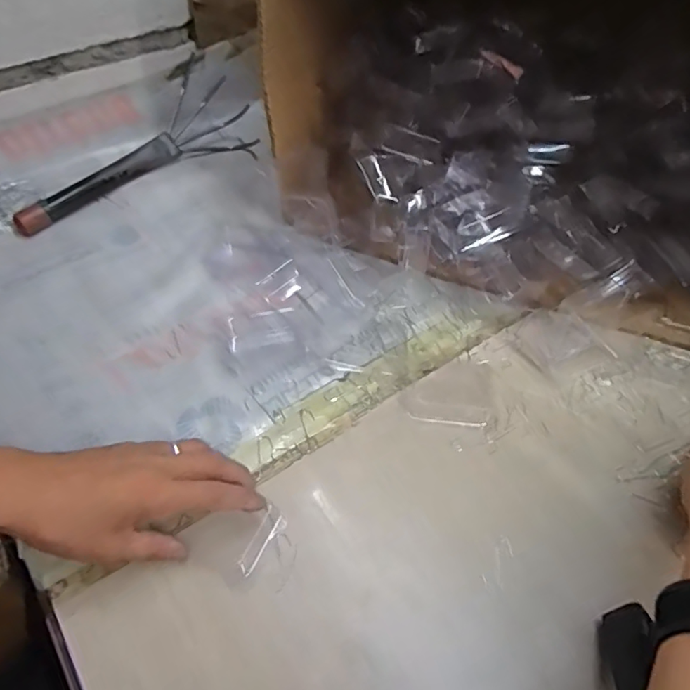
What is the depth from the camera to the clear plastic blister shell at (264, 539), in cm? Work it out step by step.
Opposite edges: (278, 509), (245, 578)
Real span across the line of sight ~ 5.7 cm
Apparent span = sqrt((278 - 245)**2 + (578 - 509)**2) = 76 px
Focal length ~ 520 px
Depth = focal length * real span / apparent span = 520 * 5.7 / 76 = 39.0 cm
